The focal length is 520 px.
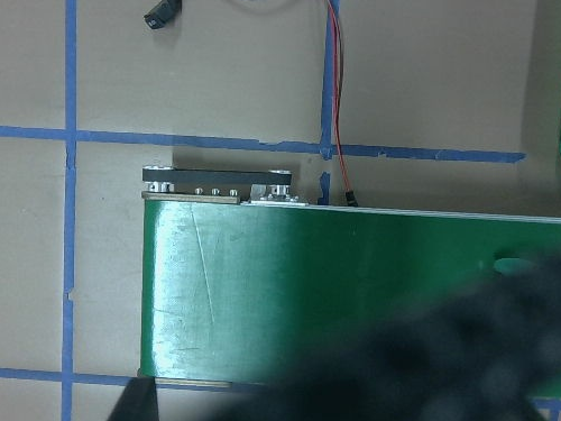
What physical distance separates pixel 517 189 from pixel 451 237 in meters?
0.118

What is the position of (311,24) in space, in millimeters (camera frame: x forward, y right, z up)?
(470, 28, 169)

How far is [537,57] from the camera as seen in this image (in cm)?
47.5

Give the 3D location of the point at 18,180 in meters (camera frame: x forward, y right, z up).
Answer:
(0.488, -0.248, 0.029)

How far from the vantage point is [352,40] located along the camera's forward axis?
47.2 centimetres

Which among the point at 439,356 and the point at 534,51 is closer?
the point at 439,356

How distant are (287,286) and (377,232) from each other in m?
0.085

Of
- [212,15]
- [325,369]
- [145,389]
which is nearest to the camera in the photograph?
[145,389]

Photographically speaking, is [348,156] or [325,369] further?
[348,156]

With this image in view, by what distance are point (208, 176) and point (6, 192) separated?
8.21 inches

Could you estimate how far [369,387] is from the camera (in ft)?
0.522

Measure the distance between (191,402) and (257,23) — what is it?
1.210 feet

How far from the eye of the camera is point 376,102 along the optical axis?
0.480 m

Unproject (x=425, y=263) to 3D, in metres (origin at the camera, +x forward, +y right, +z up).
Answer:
(0.422, 0.117, -0.042)

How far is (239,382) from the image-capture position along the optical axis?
0.437 m

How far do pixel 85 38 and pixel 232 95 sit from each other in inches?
5.67

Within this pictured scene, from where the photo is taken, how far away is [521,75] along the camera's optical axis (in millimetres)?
477

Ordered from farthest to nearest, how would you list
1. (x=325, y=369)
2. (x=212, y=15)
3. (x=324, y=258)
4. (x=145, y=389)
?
(x=212, y=15) > (x=324, y=258) > (x=325, y=369) > (x=145, y=389)

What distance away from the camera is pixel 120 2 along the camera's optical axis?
0.466m

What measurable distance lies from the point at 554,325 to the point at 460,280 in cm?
21.2

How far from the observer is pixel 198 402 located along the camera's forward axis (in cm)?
51.6

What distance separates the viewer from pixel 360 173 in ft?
1.600

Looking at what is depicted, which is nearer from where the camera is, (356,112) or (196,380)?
(196,380)
